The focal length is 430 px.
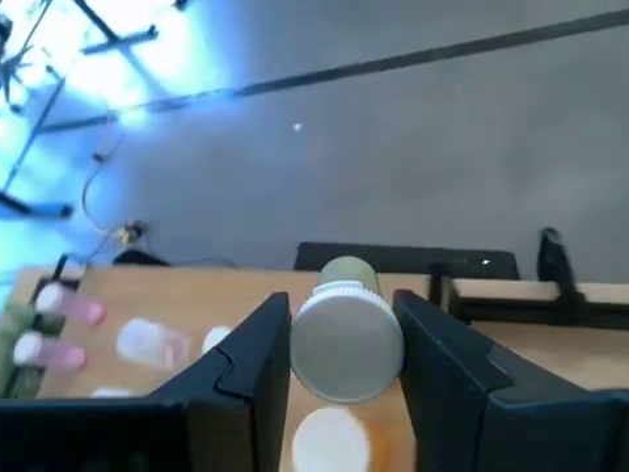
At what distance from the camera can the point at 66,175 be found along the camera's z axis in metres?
2.35

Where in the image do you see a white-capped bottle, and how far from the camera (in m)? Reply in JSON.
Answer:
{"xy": [345, 337], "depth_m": 0.096}

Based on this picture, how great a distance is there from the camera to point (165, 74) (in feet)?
7.87

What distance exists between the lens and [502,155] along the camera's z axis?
137.8 cm

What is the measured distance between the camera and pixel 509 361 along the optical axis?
0.07m

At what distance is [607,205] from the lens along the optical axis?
1.19 metres

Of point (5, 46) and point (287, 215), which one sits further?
point (5, 46)

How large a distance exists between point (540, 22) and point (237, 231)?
136.8 cm

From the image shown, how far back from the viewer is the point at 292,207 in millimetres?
1622

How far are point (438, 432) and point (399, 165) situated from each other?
149.3 centimetres

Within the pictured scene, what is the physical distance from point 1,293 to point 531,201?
243.4 cm

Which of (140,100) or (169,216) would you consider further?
(140,100)

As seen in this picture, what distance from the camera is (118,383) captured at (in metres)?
0.39

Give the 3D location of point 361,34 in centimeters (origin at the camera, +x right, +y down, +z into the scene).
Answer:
(20.7, -90.1, 190.6)

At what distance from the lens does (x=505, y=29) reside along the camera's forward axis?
1.61 metres

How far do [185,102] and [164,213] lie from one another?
2.168 ft

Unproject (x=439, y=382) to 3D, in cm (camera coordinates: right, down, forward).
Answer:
(2.2, 2.6, 7.5)

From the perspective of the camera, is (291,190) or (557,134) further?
(291,190)
